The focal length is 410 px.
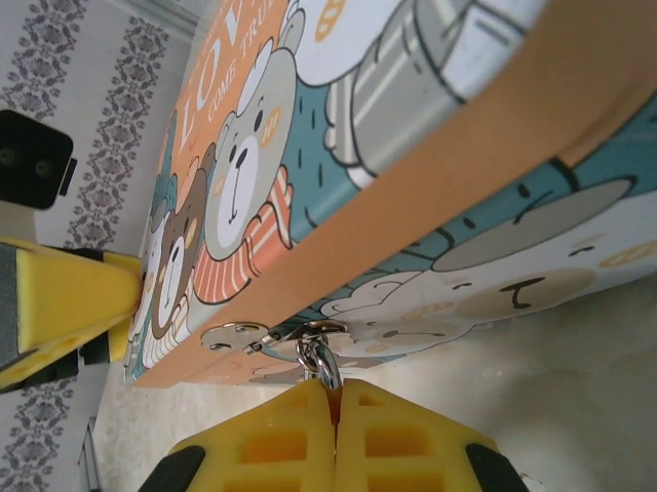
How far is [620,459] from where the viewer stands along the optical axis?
81 millimetres

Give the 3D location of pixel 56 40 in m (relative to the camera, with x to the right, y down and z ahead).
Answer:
(-0.448, -0.347, 0.659)

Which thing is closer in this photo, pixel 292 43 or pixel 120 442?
pixel 292 43

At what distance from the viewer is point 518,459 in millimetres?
97

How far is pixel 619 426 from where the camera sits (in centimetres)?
8.3

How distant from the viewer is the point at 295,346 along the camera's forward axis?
0.11 m

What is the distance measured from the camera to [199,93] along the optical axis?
141mm

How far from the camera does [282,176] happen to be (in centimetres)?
6.2

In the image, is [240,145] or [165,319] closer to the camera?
[240,145]

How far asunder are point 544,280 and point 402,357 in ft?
0.22

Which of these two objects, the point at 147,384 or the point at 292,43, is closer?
the point at 292,43

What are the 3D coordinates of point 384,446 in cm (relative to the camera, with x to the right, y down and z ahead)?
(1.0, 3.5, 7.3)

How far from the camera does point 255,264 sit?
6.4 centimetres

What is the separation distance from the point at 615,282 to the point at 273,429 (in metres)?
0.07

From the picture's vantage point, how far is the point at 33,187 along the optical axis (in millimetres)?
195

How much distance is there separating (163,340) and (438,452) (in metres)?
0.07

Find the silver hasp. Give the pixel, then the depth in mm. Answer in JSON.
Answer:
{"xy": [237, 334], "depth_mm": 89}

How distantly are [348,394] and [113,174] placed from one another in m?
0.74
